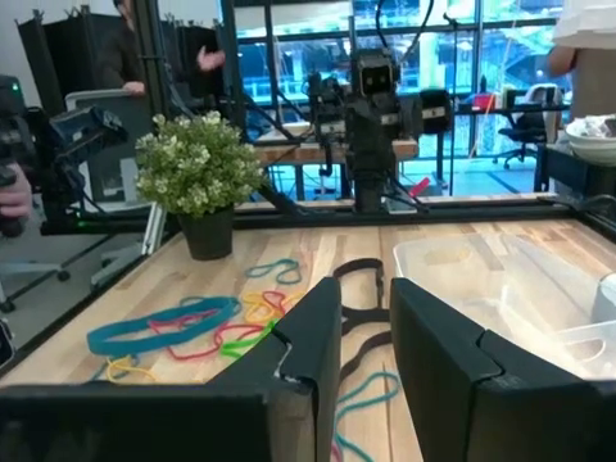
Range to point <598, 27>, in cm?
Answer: 29.3 cm.
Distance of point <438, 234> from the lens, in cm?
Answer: 69.5 cm.
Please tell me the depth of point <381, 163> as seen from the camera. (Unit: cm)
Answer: 71.5 cm.
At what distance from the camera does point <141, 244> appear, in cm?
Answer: 74.2 cm.
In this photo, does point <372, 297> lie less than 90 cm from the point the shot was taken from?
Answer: Yes.
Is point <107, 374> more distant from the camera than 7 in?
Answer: Yes.
